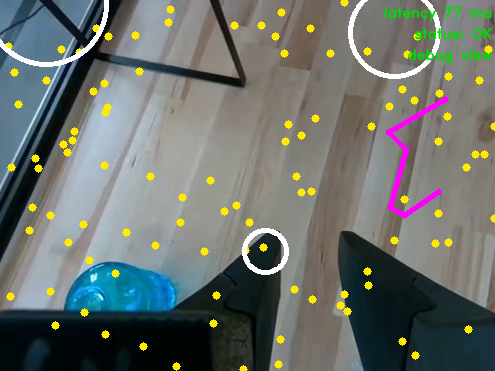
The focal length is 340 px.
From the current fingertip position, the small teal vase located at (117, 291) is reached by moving 14 centimetres left, 11 centimetres down and 12 centimetres forward.
